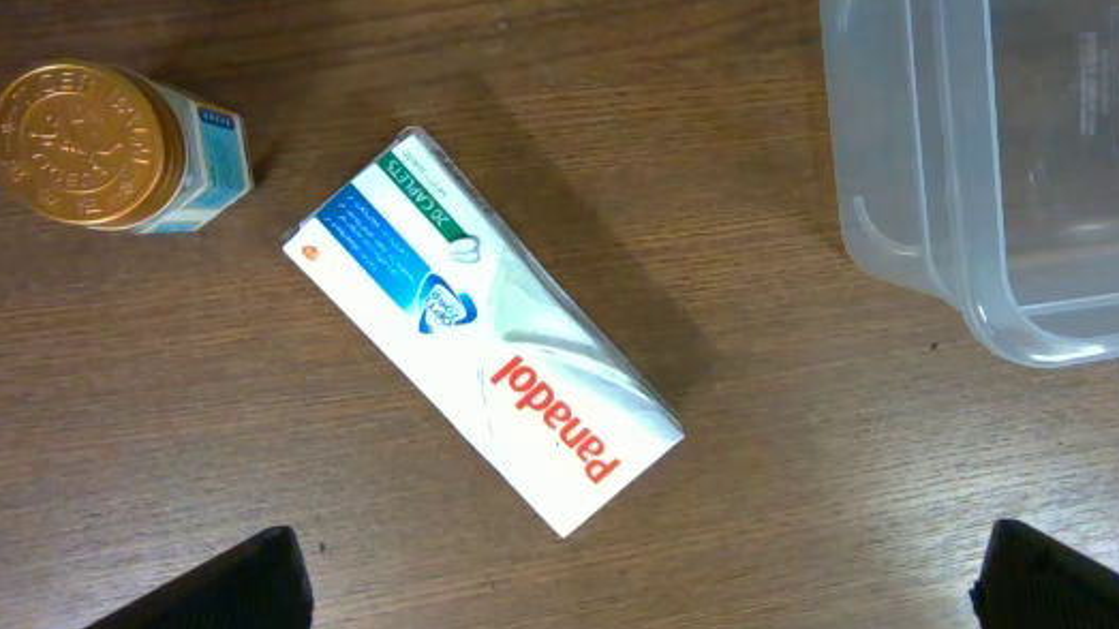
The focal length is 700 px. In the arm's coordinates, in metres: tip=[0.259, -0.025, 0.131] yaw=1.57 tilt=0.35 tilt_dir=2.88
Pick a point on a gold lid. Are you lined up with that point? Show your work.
Gold lid: at (84, 142)
Going straight down, the gripper lands at: (611, 383)
Gap right in the image ≈ -0.126 m
Gap up in the image ≈ 0.066 m
Image right, in the arm's axes = (cos(yaw), sin(yaw)) = (cos(1.57), sin(1.57)) = (0.001, 1.000)
Image up, in the arm's axes = (-sin(yaw), cos(yaw)) = (-1.000, 0.001)
Move = gap right × image right + gap up × image up = -0.126 × (0.001, 1.000) + 0.066 × (-1.000, 0.001) = (-0.066, -0.126) m
New position = tip + move = (0.259, -0.025) + (-0.066, -0.126) = (0.193, -0.151) m
Distance to move = √((-0.066)² + (-0.126)²) = 0.142 m
Lined up (within 0.02 m)? 0.142 ≥ 0.02, so no
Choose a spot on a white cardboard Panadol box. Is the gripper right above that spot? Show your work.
White cardboard Panadol box: at (407, 251)
Going straight down, the gripper lands at: (611, 383)
Gap right in the image ≈ -0.058 m
Gap up in the image ≈ 0.039 m
Image right, in the arm's axes = (cos(yaw), sin(yaw)) = (cos(1.57), sin(1.57)) = (0.001, 1.000)
Image up, in the arm's axes = (-sin(yaw), cos(yaw)) = (-1.000, 0.001)
Move = gap right × image right + gap up × image up = -0.058 × (0.001, 1.000) + 0.039 × (-1.000, 0.001) = (-0.039, -0.058) m
New position = tip + move = (0.259, -0.025) + (-0.039, -0.058) = (0.220, -0.083) m
Distance to move = √((-0.039)² + (-0.058)²) = 0.070 m
Lined up (within 0.02 m)? 0.070 ≥ 0.02, so no
